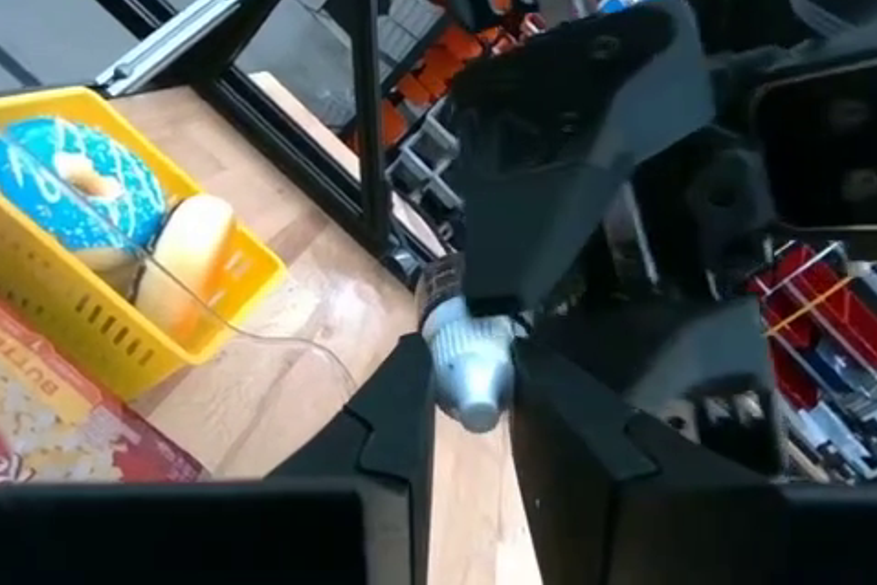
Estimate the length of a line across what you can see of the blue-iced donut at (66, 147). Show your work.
Actual span ≈ 7.8 cm
Edges: (11, 126), (149, 241)
Span in the image = sqrt((149 - 11)^2 + (241 - 126)^2) = 180 px
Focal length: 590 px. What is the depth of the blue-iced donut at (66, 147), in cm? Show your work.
Distance = focal length * actual span / span in the image = 590 * 7.8 / 180 = 25.6 cm
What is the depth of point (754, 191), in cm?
15.5
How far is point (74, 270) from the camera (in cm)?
24.0
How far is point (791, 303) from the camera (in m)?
4.118
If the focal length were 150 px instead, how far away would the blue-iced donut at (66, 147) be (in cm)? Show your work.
Distance = focal length * actual span / span in the image = 150 * 7.8 / 180 = 6.5 cm
